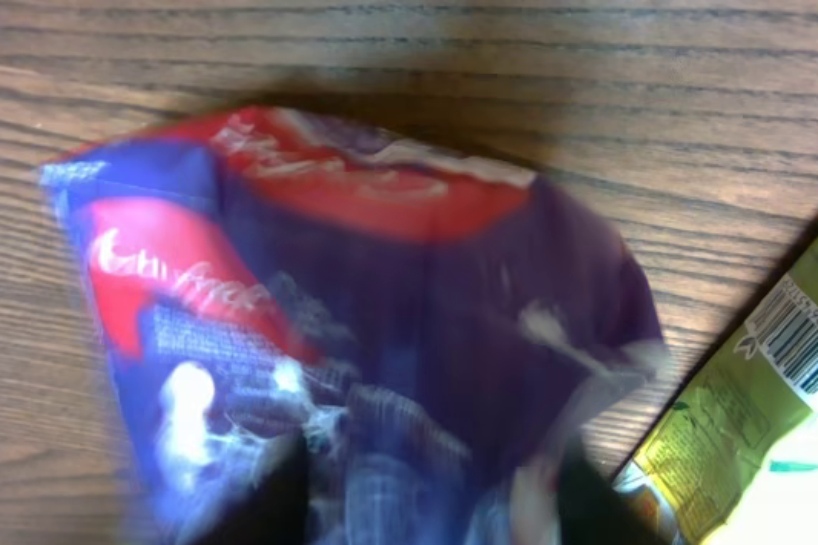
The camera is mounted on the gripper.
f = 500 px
Q1. Treating the picture as a map oriented with north at the top, which is further south: the green packet at pixel (769, 469) or the printed barcode?
A1. The green packet

Q2. If you guide a person facing the camera toward the printed barcode by clock directions, with 12 straight ahead, is it closer to 9 o'clock or 3 o'clock?
A2. 9 o'clock

Q3. Viewed upside down, would the printed barcode look lower in the photo than the green packet at pixel (769, 469)?
A3. Yes

Q4. If the gripper must move away from the printed barcode, should it shift left or right in this view?
A4. Left

